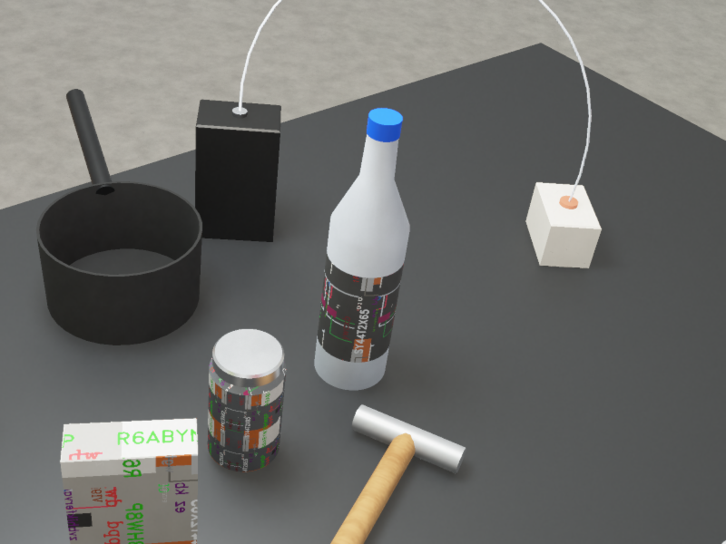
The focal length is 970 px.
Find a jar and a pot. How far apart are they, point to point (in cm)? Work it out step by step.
Jar: at (245, 400), depth ≈ 83.4 cm
Pot: at (118, 246), depth ≈ 112.9 cm
Gap across the image ≈ 23.2 cm
Depth gap = 112.9 − 83.4 = 29.5 cm
Straight-line distance = √(gap across the image² + depth gap²) = √(23.2² + 29.5²) = 37.5 cm
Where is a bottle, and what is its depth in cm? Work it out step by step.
Location: (364, 265)
Opposite edges: (328, 244), (405, 253)
Size in pixels = √((405 − 328)² + (253 − 244)²) = 78 px
Physical size ≈ 7.3 cm
Depth = focal length × physical size / size in pixels = 970 × 7.3 / 78 = 90.8 cm
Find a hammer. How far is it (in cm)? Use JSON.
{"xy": [391, 467], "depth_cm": 89.2}
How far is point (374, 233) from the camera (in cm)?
88.2
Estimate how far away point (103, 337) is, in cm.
100.5
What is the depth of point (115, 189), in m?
1.083
